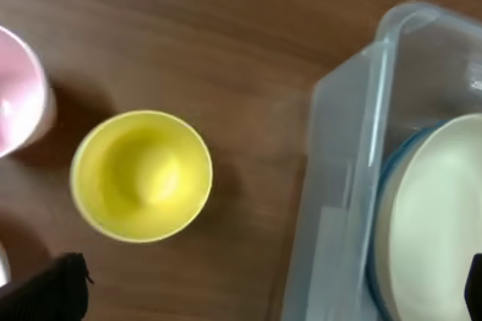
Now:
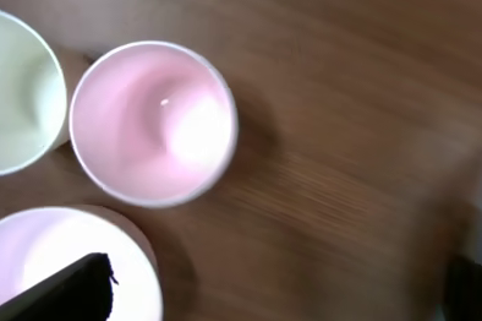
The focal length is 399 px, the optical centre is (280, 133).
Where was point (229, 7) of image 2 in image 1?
[57, 10]
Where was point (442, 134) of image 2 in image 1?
[266, 97]
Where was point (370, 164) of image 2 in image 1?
[209, 131]
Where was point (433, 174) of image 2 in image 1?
[266, 132]
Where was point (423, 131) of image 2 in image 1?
[250, 97]
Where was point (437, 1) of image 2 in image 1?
out of view
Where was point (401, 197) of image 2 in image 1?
[243, 156]
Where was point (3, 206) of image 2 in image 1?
out of view
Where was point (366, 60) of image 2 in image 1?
[189, 44]
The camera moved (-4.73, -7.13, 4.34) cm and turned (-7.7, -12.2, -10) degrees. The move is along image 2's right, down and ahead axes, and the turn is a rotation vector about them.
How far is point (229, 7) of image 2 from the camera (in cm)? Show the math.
Match in image 1: (57, 10)
Lens distortion: small
With the camera's turn undone = (57, 10) rotated by (7.7, 12.2, 10) degrees = (176, -67)
Parallax in y = -67 - 7 = -74 px
Pixels from centre = -67 - 133 = -200 px
Depth = (focal length * move down - pixels from centre * move ahead) / parallax = (399 * (-7.13) - (-200) * 4.34) / (-74) = (-2844.87 - (-868)) / (-74) = -1976.87 / (-74) = 26.7 cm
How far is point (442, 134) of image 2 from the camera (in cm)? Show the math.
Match in image 1: (266, 97)
Lens distortion: small
With the camera's turn undone = (266, 97) rotated by (7.7, 12.2, 10) degrees = (364, 47)
Parallax in y = 47 - 134 = -87 px
Pixels from centre = 47 - 133 = -86 px
Depth = (focal length * move down - pixels from centre * move ahead) / parallax = (399 * (-7.13) - (-86) * 4.34) / (-87) = (-2844.87 - (-373.24)) / (-87) = -2471.63 / (-87) = 28.4 cm
